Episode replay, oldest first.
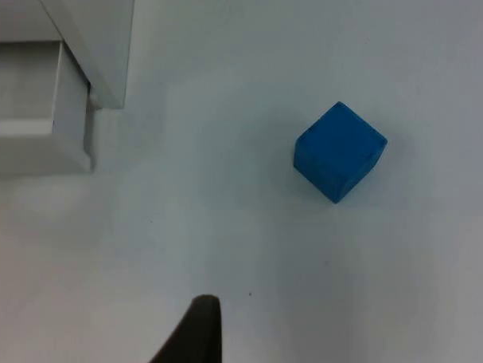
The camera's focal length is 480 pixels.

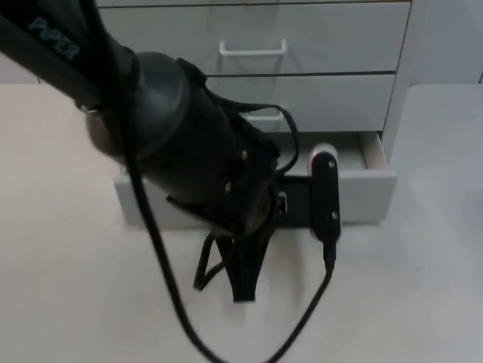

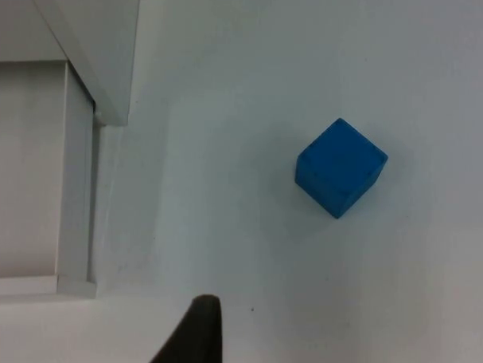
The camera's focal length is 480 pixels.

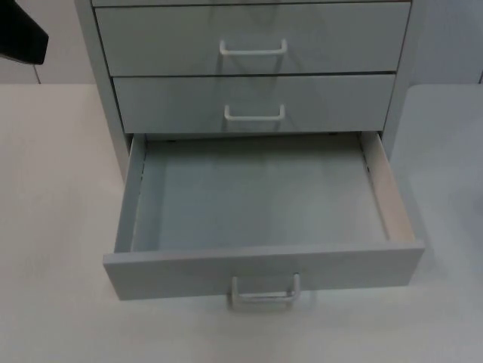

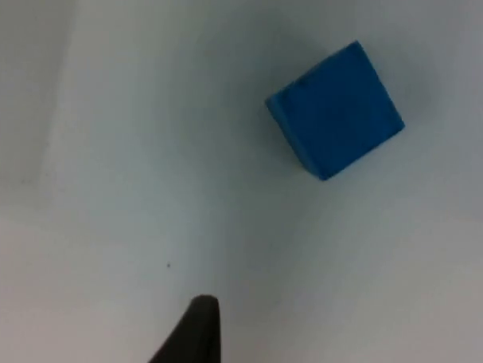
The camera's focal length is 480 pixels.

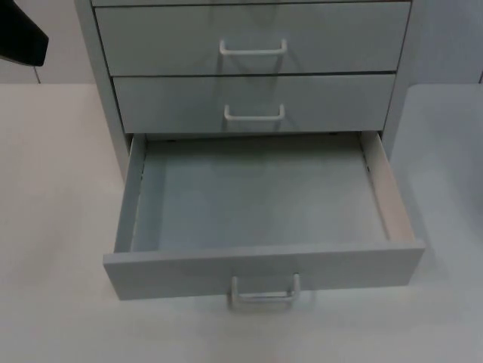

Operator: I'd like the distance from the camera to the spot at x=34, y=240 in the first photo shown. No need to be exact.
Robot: ~39 cm.
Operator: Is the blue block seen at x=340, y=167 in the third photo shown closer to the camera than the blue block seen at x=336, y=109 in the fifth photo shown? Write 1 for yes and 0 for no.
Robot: 0
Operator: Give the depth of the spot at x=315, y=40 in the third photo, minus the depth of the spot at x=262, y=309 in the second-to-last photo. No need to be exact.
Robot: 17 cm.
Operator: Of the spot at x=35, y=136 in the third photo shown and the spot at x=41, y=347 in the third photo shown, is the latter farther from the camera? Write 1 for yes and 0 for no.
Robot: 0
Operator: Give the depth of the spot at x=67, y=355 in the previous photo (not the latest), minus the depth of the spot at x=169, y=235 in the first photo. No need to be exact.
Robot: -9 cm.
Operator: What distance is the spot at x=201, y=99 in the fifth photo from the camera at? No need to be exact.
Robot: ~28 cm.
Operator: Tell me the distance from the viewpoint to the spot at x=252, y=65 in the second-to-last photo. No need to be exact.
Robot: ~28 cm.
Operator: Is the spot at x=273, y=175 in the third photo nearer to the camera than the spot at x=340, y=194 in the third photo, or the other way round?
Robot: The spot at x=340, y=194 in the third photo.
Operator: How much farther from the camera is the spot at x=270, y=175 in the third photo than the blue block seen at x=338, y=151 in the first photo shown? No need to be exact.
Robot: 6 cm.
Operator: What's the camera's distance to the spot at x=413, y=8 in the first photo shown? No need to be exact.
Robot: ~46 cm.
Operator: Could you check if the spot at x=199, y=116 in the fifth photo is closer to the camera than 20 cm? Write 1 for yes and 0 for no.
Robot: 0
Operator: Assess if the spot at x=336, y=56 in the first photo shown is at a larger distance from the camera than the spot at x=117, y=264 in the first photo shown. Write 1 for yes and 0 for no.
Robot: 1
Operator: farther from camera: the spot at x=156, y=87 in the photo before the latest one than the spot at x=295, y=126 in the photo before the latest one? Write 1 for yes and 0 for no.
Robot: 1
